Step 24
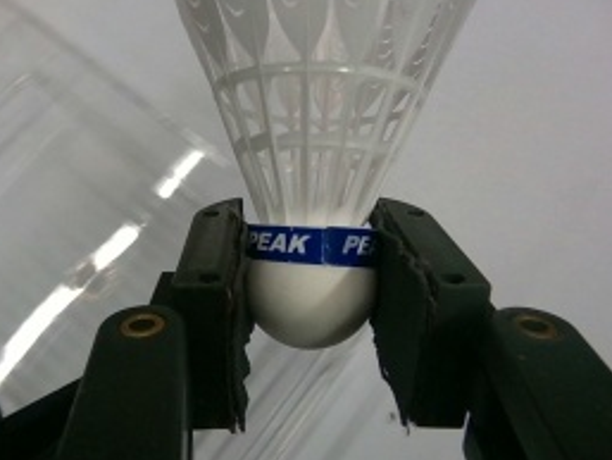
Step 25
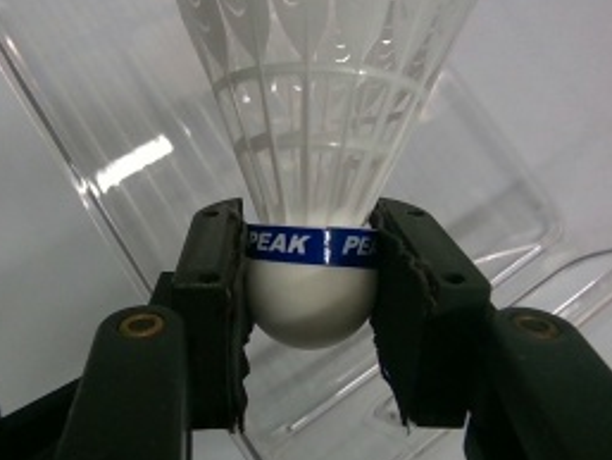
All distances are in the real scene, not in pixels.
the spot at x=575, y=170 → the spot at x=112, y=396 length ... 22.7 centimetres
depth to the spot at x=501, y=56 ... 23.6 centimetres
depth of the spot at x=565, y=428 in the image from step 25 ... 5.5 centimetres
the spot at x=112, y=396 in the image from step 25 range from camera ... 5.6 centimetres
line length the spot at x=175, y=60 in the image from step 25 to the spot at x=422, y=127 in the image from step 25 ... 10.5 centimetres
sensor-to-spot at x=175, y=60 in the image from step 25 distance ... 20.3 centimetres
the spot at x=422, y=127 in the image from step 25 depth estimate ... 21.9 centimetres
